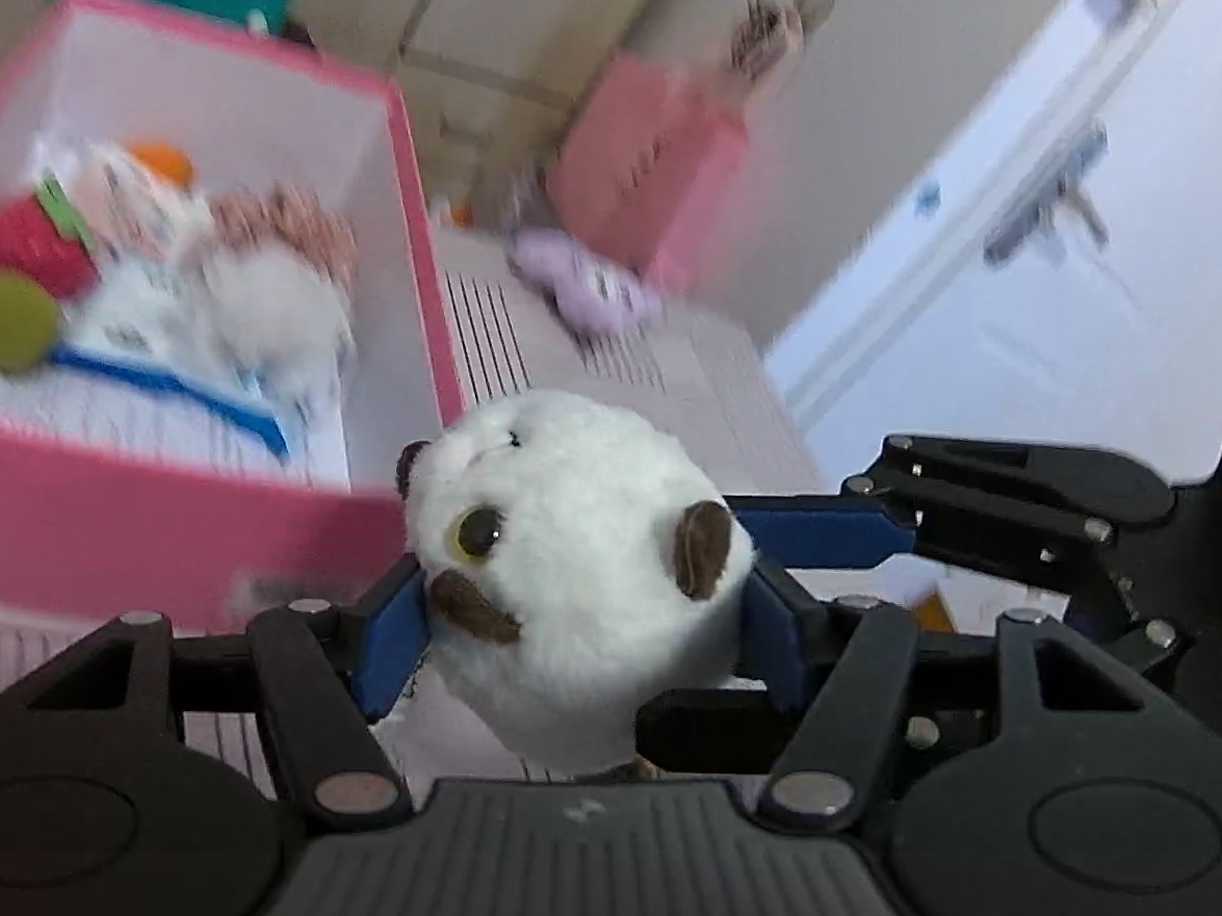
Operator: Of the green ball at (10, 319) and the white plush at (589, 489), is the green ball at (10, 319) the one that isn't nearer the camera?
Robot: Yes.
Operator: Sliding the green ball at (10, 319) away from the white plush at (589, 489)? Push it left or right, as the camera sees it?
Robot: Left.
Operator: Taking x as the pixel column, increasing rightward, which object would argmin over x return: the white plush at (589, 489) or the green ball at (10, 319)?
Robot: The green ball.
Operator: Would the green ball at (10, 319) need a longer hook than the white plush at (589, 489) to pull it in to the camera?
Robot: Yes.
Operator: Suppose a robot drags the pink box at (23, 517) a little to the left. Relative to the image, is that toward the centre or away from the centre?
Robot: Away from the centre.
